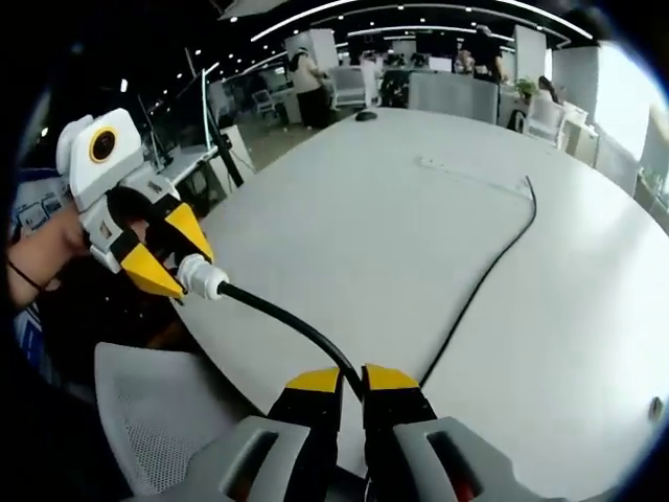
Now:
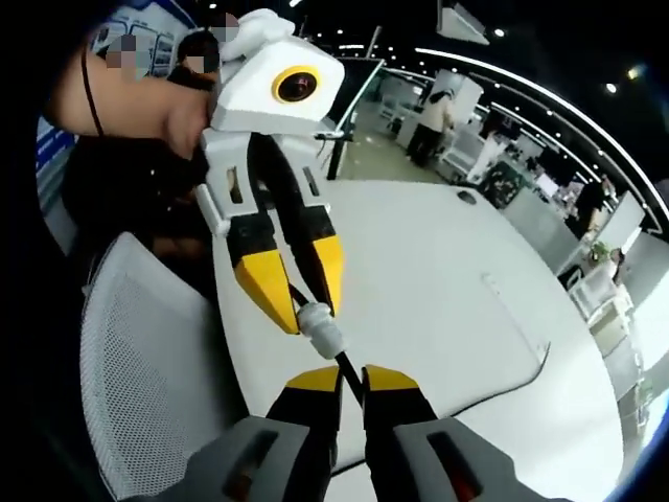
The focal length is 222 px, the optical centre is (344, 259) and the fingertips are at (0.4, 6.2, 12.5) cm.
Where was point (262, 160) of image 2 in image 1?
[119, 203]
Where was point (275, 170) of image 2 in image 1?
[130, 201]
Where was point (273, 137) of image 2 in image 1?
[120, 184]
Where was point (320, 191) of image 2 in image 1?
[163, 187]
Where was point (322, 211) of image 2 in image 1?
[168, 197]
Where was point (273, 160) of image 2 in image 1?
[126, 197]
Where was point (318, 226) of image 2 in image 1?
[167, 208]
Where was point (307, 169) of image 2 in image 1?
[150, 183]
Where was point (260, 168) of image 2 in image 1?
[120, 208]
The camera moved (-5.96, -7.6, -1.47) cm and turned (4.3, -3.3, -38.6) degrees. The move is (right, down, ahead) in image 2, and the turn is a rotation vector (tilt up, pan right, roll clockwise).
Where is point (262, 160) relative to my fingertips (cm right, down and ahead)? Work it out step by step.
Same point in image 1: (119, 203)
Lens distortion: too large to triangulate
Depth by eye ≈ 14.4 cm
Right of the camera ≈ -6.1 cm
Down from the camera ≈ -7.3 cm
Offset = (right, down, depth) − fingertips = (-6.1, -7.3, 14.4) − (0.4, 6.2, 12.5) = (-6.5, -13.5, 1.9) cm
Between the fingers? no
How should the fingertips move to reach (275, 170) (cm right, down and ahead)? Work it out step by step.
Same point in image 1: (130, 201)
Lens distortion: too large to triangulate
Depth by eye ≈ 14.3 cm
Right of the camera ≈ -4.9 cm
Down from the camera ≈ -6.3 cm
Offset = (right, down, depth) − fingertips = (-4.9, -6.3, 14.3) − (0.4, 6.2, 12.5) = (-5.3, -12.5, 1.8) cm
Between the fingers? no
